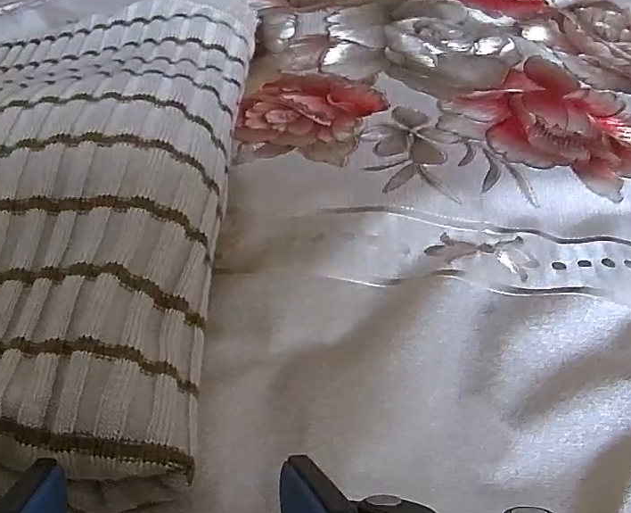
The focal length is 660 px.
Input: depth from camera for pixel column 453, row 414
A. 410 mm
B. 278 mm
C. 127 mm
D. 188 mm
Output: D
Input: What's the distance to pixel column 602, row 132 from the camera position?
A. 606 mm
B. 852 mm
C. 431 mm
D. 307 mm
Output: D
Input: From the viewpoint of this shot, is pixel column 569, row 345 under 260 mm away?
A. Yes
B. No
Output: A
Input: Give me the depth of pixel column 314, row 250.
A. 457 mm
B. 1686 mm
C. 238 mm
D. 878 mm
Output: C
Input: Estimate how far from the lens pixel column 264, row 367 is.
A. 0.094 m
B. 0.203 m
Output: B
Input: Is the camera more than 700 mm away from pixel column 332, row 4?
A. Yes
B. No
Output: B
